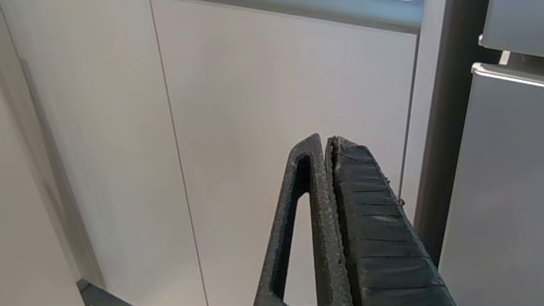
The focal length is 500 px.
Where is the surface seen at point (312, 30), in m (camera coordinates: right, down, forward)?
(0.038, -0.116, 0.472)

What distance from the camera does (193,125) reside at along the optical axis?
2.090 ft

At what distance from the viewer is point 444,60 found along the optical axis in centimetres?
43.8

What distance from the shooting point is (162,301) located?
0.94m

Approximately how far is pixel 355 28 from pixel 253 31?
11.2 centimetres

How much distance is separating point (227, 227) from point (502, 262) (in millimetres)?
406

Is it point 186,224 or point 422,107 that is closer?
point 422,107

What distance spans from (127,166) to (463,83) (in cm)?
51.4

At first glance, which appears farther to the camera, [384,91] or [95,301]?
[95,301]

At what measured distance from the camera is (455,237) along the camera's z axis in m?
0.41

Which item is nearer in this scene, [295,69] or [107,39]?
[295,69]

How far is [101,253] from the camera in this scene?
3.179ft

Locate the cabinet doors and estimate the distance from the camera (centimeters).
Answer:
[227, 147], 62.2 centimeters

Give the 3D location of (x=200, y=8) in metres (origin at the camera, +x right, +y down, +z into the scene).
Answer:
(-0.076, -0.152, 0.531)

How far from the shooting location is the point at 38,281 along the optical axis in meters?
0.90

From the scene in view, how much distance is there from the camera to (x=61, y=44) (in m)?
0.70

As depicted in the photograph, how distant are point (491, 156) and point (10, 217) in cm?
75.1

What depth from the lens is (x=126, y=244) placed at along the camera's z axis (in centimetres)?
89.7
